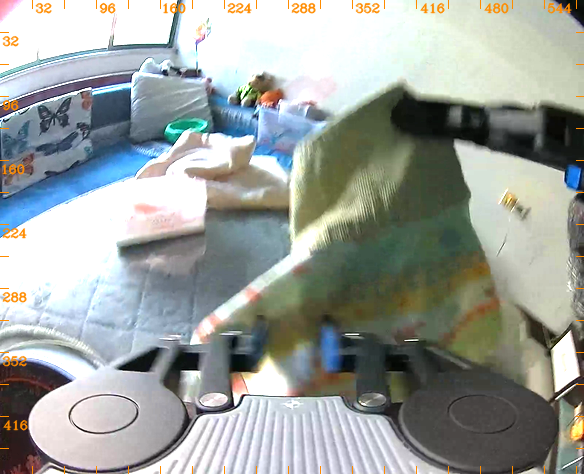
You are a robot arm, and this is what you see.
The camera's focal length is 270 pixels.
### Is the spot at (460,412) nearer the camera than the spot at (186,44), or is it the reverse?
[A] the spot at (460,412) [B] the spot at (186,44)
A

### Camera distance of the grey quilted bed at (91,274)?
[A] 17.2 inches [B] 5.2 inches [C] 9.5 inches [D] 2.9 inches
C

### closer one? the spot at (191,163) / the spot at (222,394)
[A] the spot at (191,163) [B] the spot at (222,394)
B

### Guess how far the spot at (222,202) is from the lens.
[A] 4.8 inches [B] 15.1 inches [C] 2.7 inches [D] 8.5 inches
B

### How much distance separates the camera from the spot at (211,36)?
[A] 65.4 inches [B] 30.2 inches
A

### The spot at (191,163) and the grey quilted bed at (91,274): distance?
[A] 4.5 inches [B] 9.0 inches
B

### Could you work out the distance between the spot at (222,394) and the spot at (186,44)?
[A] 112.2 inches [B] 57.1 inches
A

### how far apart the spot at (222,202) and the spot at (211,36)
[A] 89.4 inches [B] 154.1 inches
A

